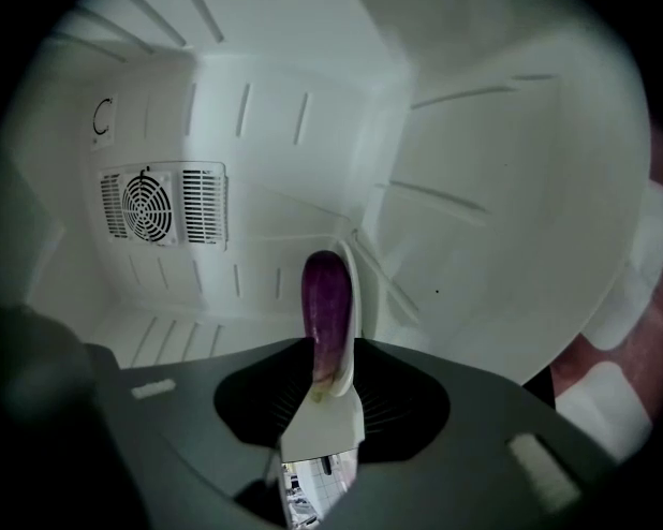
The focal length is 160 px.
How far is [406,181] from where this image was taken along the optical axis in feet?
0.35

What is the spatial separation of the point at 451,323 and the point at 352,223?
0.14m

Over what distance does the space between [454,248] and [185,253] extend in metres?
0.28

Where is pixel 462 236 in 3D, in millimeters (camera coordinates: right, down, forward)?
(68, -15, 70)

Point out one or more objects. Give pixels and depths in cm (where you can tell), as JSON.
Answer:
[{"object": "purple eggplant", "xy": [324, 305], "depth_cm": 13.6}, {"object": "white plate", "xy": [356, 313]}]

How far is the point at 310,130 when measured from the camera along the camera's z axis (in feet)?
0.45

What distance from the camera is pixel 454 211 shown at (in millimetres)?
74

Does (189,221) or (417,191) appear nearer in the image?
(417,191)

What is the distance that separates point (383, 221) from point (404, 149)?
62 mm

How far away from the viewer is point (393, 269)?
0.12 m

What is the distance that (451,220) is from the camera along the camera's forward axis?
76 mm

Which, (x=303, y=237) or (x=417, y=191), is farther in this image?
(x=303, y=237)

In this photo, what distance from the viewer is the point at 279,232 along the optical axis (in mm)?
192

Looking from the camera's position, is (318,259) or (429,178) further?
(318,259)

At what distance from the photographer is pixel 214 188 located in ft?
0.48

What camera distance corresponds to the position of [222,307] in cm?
23.0

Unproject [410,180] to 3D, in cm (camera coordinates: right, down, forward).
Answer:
(5.7, -6.1, 10.3)

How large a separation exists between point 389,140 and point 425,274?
0.12 meters
